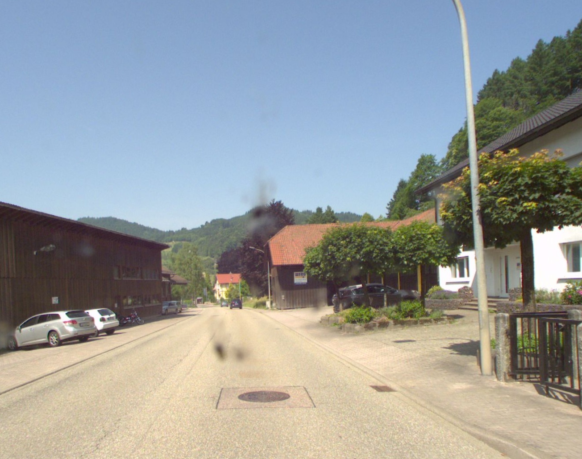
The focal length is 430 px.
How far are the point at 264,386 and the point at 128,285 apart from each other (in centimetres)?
3038

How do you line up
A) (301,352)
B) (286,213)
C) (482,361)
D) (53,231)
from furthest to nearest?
1. (286,213)
2. (53,231)
3. (301,352)
4. (482,361)

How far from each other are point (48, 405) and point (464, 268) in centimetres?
2170

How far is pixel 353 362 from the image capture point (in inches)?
385

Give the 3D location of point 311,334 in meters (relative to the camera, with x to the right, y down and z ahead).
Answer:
(0.74, 4.22, 17.43)

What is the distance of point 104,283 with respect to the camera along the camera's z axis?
1198 inches

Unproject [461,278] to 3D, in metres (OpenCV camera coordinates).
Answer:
(8.61, 2.65, 23.70)

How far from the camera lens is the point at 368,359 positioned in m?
9.98

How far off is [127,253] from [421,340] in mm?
28345

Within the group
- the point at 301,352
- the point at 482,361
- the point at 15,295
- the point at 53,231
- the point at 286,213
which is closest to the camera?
the point at 482,361

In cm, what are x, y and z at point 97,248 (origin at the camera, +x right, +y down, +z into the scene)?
(-1413, 131, 2994)

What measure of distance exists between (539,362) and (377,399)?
111 inches

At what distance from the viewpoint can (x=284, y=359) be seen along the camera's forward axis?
34.0 ft

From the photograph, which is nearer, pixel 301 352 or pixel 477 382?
pixel 477 382

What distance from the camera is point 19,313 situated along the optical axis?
20.9 metres

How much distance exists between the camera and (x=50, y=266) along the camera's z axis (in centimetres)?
2412

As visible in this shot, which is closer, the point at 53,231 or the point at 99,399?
the point at 99,399

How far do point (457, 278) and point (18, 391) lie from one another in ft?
71.2

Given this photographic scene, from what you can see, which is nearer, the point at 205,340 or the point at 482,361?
the point at 482,361

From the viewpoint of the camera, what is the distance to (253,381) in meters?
7.55

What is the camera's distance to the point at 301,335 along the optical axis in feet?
57.1

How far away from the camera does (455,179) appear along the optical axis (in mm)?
8423

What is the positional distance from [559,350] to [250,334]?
1351 cm
